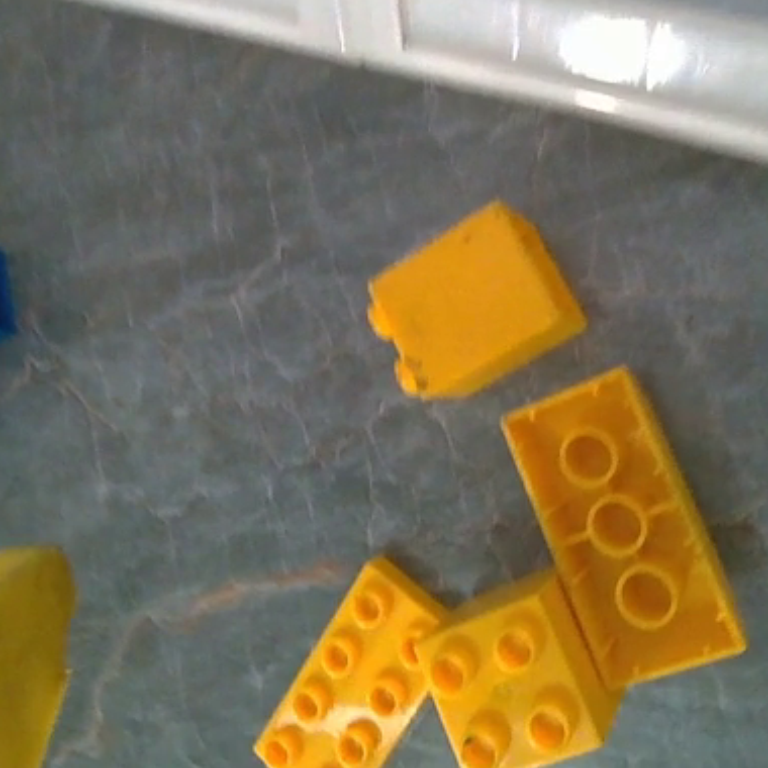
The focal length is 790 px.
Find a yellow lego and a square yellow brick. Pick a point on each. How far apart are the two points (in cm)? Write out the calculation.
Yellow lego: at (471, 306), depth ≈ 18.3 cm
Square yellow brick: at (526, 704), depth ≈ 16.2 cm
Offset across the image ≈ 8.2 cm
Depth offset = 18.3 - 16.2 = 2.1 cm
Distance = sqrt(offset across the image^2 + depth offset^2) = sqrt(8.2^2 + 2.1^2) = 8.5 cm
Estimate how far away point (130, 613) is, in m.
0.245
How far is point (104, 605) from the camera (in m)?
0.250
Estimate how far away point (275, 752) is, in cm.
21.0
